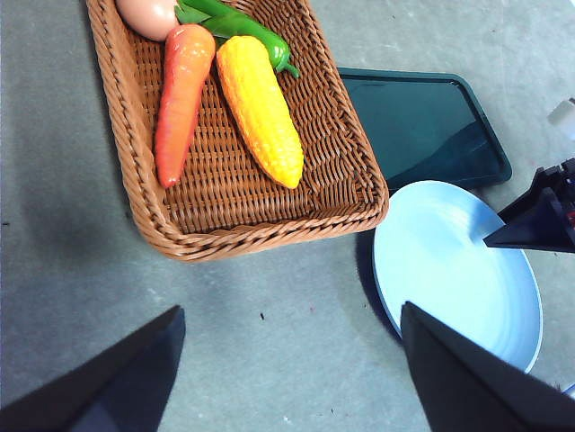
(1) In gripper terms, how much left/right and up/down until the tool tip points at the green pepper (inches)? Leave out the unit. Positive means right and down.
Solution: [-1.9, -4.0]
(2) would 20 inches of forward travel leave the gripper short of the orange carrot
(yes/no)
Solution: no
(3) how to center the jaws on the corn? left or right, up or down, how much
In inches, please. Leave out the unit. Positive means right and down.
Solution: [-1.1, -1.5]
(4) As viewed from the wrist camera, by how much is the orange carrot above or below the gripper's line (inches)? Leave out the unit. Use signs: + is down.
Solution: -1.8
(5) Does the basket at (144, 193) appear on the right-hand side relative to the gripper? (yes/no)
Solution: no
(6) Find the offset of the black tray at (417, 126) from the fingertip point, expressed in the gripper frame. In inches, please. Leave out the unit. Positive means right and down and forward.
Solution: [5.8, 0.0, 15.4]
